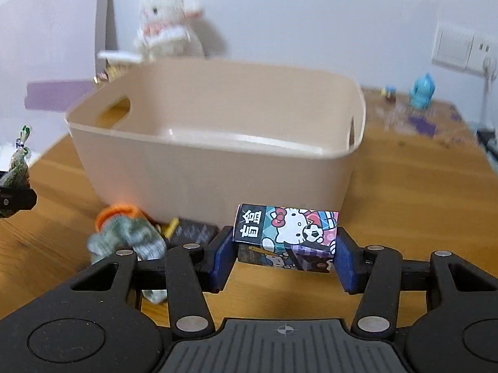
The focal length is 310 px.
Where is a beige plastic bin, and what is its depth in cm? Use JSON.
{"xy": [212, 115], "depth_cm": 42.7}
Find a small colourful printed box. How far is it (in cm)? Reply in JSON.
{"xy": [283, 237], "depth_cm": 12.5}
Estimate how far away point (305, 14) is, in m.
0.59
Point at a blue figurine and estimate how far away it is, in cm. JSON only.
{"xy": [422, 91], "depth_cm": 56.3}
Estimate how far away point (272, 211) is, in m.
0.14
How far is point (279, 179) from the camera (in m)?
0.23
